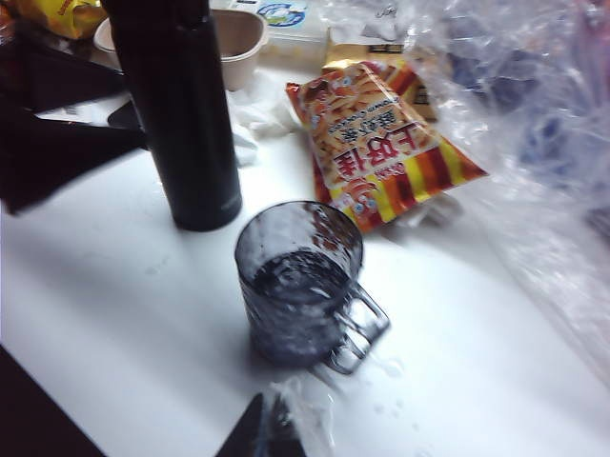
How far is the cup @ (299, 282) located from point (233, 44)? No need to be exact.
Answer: 35 centimetres.
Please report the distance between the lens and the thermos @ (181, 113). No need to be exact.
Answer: 29 centimetres.
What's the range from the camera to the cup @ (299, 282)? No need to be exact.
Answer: 33 centimetres.
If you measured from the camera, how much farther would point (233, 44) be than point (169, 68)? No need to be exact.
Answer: 28 centimetres.
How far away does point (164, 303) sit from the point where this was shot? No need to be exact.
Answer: 34 centimetres.
